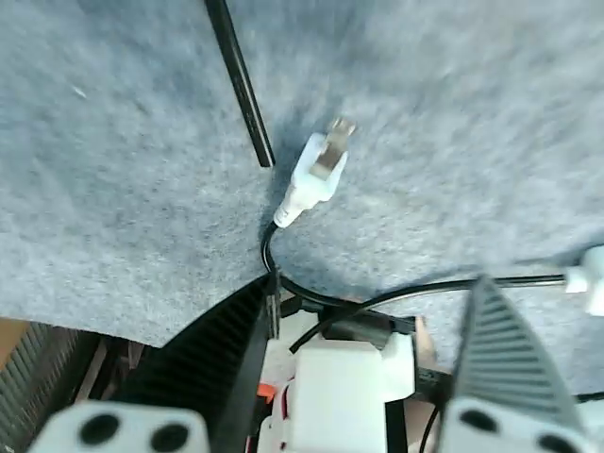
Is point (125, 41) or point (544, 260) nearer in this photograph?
point (125, 41)

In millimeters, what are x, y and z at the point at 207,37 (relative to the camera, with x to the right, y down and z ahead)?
(-29, -58, 133)

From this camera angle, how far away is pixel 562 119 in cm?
17.0

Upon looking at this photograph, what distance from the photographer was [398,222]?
0.185 metres

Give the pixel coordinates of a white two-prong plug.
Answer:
[317, 170]

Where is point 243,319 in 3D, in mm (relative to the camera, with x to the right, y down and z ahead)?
(-15, 24, 109)

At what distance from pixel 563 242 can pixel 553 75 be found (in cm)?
8.9

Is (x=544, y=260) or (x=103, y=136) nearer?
(x=103, y=136)

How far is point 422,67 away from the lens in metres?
0.150

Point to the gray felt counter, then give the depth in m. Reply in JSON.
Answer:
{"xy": [471, 113], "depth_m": 0.162}

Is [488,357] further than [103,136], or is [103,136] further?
[103,136]

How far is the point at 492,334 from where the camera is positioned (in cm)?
9.8

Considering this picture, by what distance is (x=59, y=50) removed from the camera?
13.0 centimetres

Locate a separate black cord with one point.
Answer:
(241,84)

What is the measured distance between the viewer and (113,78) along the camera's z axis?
13.7cm

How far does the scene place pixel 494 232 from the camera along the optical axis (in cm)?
19.8

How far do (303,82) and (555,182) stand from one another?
0.400 ft

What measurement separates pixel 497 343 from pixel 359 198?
9.1cm

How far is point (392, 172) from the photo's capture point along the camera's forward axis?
171mm
